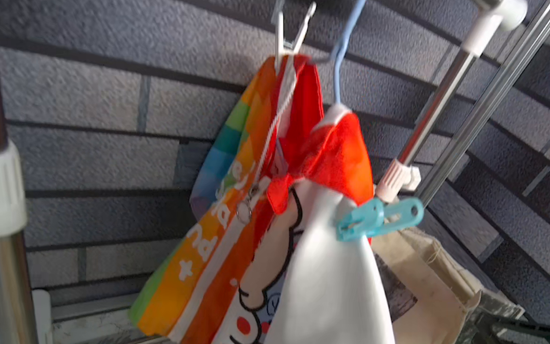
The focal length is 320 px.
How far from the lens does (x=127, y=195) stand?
49.3 cm

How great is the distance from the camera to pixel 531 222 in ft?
1.98

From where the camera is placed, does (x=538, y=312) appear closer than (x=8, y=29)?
No

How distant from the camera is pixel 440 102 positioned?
0.34 m

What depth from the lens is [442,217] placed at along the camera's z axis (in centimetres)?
79.1

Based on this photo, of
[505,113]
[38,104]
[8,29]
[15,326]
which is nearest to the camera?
[15,326]

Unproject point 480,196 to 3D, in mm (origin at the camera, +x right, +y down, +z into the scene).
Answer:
(496, 54, 706)

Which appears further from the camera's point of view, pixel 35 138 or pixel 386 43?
pixel 386 43

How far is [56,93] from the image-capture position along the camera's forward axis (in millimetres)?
389

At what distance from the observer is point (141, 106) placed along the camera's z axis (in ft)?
1.41

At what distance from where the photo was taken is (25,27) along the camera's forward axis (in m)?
0.35

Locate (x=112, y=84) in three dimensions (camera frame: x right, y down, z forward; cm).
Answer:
(-18.2, -9.1, 40.5)

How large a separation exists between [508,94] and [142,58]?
725 mm

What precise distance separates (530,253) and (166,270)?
0.71 metres

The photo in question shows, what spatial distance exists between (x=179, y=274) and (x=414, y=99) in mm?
535

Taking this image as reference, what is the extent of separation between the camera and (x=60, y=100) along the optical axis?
0.39m

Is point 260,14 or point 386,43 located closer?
point 260,14

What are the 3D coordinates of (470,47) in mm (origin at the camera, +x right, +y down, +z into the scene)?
(197, -116, 308)

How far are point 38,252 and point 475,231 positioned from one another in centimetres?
85.0

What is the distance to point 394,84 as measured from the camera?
585mm

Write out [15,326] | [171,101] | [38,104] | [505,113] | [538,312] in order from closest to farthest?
[15,326]
[38,104]
[171,101]
[538,312]
[505,113]

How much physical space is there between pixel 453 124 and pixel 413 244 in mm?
334

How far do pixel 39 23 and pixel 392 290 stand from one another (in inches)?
22.22
